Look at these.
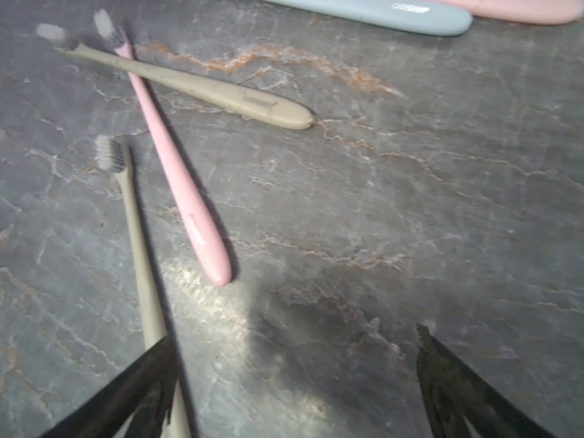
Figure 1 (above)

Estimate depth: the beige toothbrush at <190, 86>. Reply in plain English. Measured from the camera, the beige toothbrush at <190, 86> is 0.15m away.
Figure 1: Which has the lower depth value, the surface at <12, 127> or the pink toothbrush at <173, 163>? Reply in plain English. When the surface at <12, 127> and the pink toothbrush at <173, 163> are compared by distance to the camera, the closer is the pink toothbrush at <173, 163>.
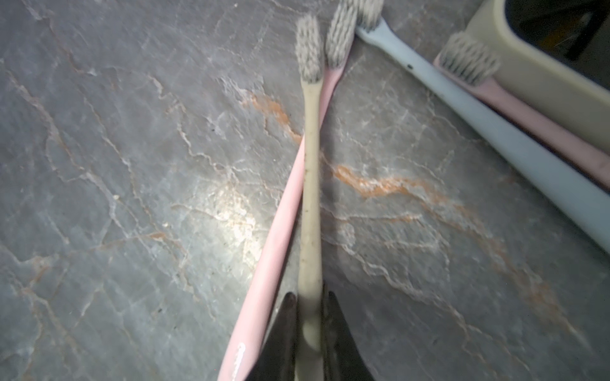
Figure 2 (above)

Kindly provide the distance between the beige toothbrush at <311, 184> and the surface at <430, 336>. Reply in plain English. Measured point to point, the beige toothbrush at <311, 184> and the surface at <430, 336> are 0.08m apart.
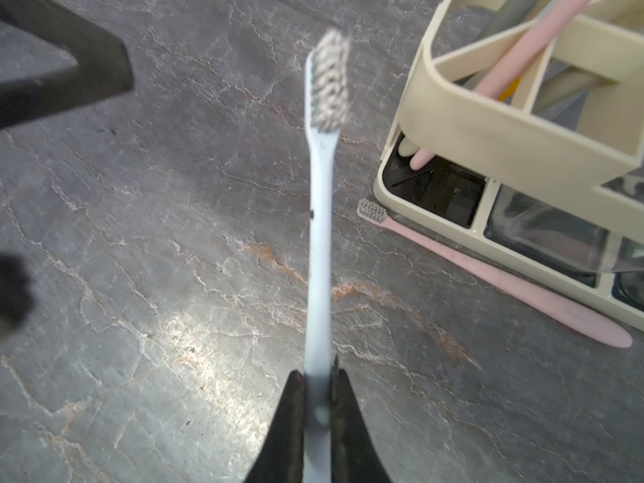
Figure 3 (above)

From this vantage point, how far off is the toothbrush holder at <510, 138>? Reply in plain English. Looking through the camera, the toothbrush holder at <510, 138> is about 0.10m away.
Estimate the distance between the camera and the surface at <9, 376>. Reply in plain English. The surface at <9, 376> is at a depth of 0.19m.
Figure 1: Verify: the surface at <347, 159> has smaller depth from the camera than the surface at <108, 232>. yes
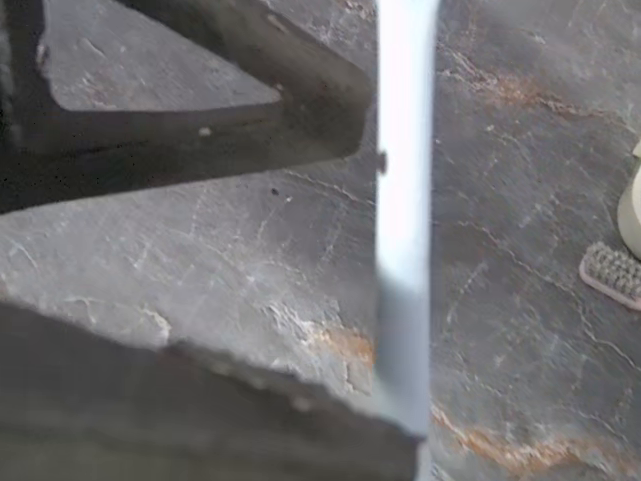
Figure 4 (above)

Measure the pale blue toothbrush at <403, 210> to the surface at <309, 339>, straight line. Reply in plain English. The Euclidean distance from the pale blue toothbrush at <403, 210> to the surface at <309, 339> measures 0.13m.
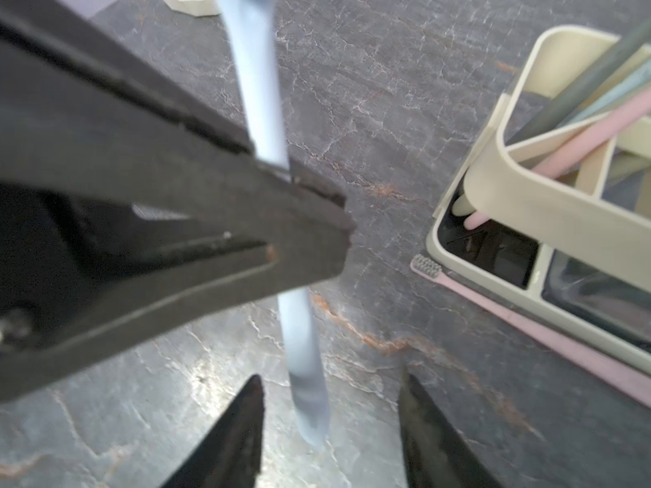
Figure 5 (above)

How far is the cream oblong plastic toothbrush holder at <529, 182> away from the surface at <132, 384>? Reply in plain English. The estimated distance from the surface at <132, 384> to the cream oblong plastic toothbrush holder at <529, 182> is 0.27m.
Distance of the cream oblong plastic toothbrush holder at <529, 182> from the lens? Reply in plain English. The range from the camera to the cream oblong plastic toothbrush holder at <529, 182> is 0.10m.
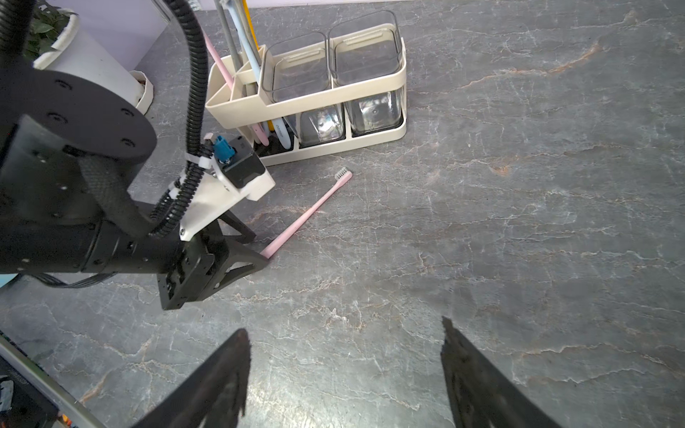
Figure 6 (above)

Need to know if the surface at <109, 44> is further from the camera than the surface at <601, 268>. yes
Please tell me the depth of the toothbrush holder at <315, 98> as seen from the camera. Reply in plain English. The depth at the toothbrush holder at <315, 98> is 0.27m.
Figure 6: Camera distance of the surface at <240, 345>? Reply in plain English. Seen from the camera, the surface at <240, 345> lies at a depth of 0.09m.
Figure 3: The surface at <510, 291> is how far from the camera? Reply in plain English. Measured from the camera, the surface at <510, 291> is 0.18m away.
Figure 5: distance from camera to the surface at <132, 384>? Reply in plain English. Measured from the camera, the surface at <132, 384> is 0.21m away.
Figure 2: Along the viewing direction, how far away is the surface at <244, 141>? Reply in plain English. The distance between the lens and the surface at <244, 141> is 0.11m.
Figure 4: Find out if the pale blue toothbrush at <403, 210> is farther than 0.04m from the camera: yes
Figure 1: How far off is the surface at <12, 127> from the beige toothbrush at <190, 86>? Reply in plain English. A straight line from the beige toothbrush at <190, 86> to the surface at <12, 127> would be 0.15m long.
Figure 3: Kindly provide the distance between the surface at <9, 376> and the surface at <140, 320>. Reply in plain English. The vector from the surface at <9, 376> to the surface at <140, 320> has a length of 0.10m.
